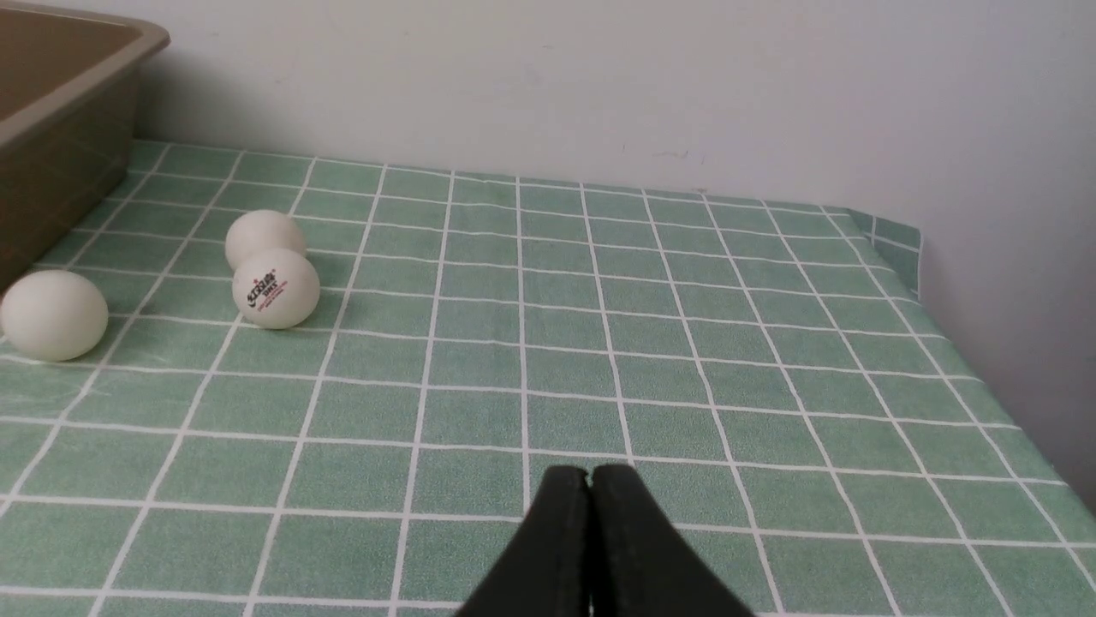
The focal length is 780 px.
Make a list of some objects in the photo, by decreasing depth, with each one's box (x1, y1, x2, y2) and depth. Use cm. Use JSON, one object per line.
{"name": "brown box", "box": [0, 0, 170, 293], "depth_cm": 47.1}
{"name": "white ball", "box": [225, 210, 307, 271], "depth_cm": 40.5}
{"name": "white ball", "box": [232, 249, 320, 329], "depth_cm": 36.7}
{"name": "white ball", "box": [0, 270, 108, 362], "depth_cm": 32.8}

